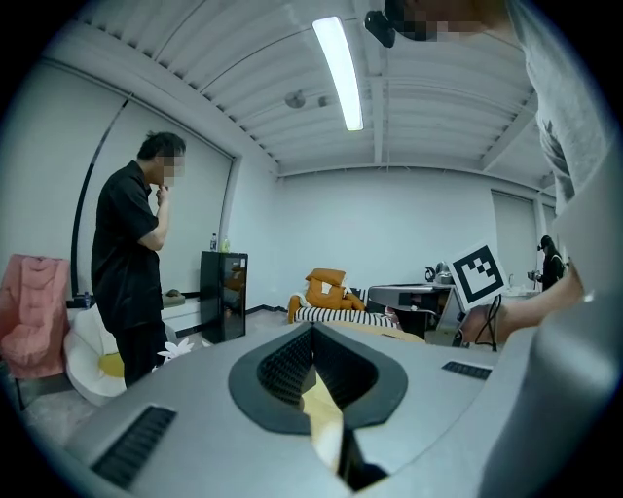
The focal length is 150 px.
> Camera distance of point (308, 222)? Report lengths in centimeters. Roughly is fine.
268
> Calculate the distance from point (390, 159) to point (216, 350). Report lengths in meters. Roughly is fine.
2.92
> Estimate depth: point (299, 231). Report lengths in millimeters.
2728
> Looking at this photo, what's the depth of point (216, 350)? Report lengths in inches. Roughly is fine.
3
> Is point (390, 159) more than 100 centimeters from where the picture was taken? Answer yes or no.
Yes.
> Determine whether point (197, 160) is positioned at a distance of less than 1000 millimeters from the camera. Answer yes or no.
No.
